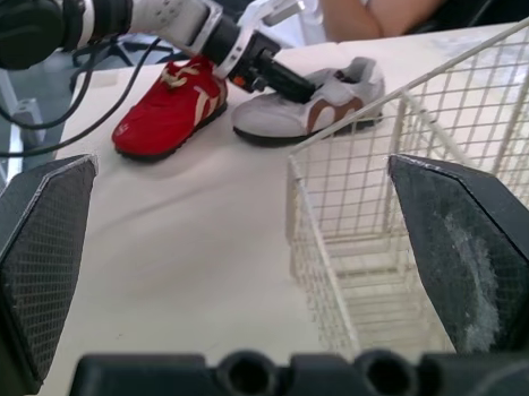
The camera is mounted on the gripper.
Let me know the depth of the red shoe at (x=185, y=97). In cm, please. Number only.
46.8

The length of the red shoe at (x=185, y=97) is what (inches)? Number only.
5.1

